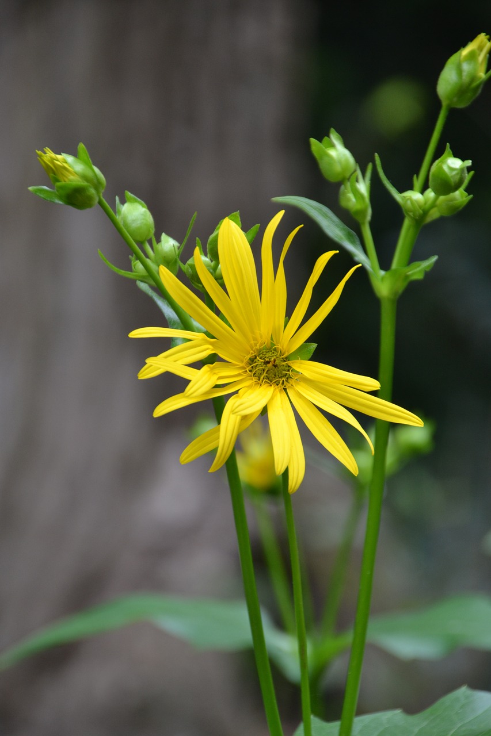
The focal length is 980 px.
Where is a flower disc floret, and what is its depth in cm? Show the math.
Position in the image: (269, 367)
Opposite edges: (251, 355), (289, 380)
Apparent span = sqrt((289 - 251)^2 + (380 - 355)^2) = 45 px
Physical span ≈ 1.2 cm
Depth = focal length * physical span / apparent span = 980 * 1.2 / 45 = 26.1 cm
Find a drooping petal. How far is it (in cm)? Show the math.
Position in the image: (268, 278)
Opposite edges: (265, 335), (281, 210)
Apparent span = sqrt((281 - 265)^2 + (335 - 210)^2) = 126 px
Physical span ≈ 3.1 cm
Depth = focal length * physical span / apparent span = 980 * 3.1 / 126 = 24.1 cm
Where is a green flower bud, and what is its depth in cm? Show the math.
Position in the image: (71, 179)
Opposite edges: (36, 152), (99, 195)
Apparent span = sqrt((99 - 36)^2 + (195 - 152)^2) = 76 px
Physical span ≈ 2.0 cm
Depth = focal length * physical span / apparent span = 980 * 2.0 / 76 = 25.8 cm
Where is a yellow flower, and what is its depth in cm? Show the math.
Position in the image: (262, 357)
Opposite edges: (196, 249), (353, 472)
Apparent span = sqrt((353 - 196)^2 + (472 - 249)^2) = 273 px
Physical span ≈ 6.6 cm
Depth = focal length * physical span / apparent span = 980 * 6.6 / 273 = 23.7 cm
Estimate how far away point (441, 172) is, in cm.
24.7
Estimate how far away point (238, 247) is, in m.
0.23
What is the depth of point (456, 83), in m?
0.27
